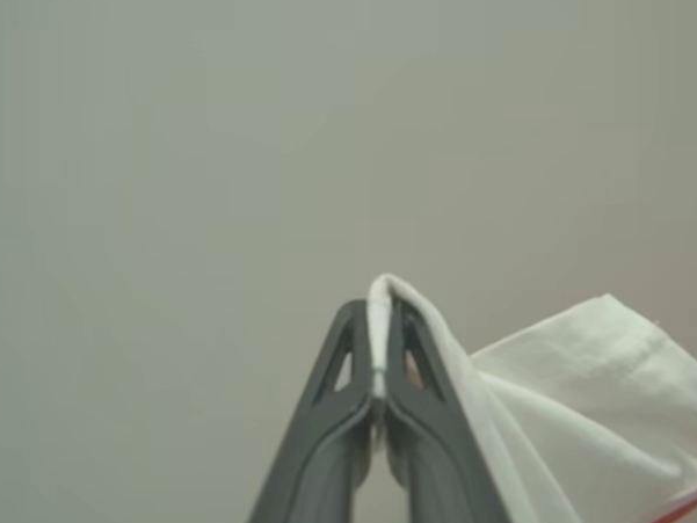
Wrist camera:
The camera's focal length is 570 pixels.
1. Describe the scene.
A dark gripper is pinching a piece of white cloth with a red edge, which hangs off to the right. Behind it is a plain, blurry greyish background.
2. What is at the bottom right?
It is a white cloth with a bit of red along its edge.
3. Range to the plain pale wall seen at (x=75, y=92)?
The plain pale wall seen at (x=75, y=92) has a depth from the camera of 29.3 cm.
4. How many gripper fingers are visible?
Two gripper fingers are visible.
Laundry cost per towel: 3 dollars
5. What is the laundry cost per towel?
The laundry cost is 3 dollars per towel.
6. Find the distance between pixel (x=145, y=215) and the camera.
Pixel (x=145, y=215) sits 30.5 cm from the camera.
7. Check: pixel (x=161, y=86) nearer than 70 cm to camera? Answer yes or no.
Yes
8. Is pixel (x=242, y=13) less than 70 cm away from where the picture was taken? Answer yes or no.
Yes
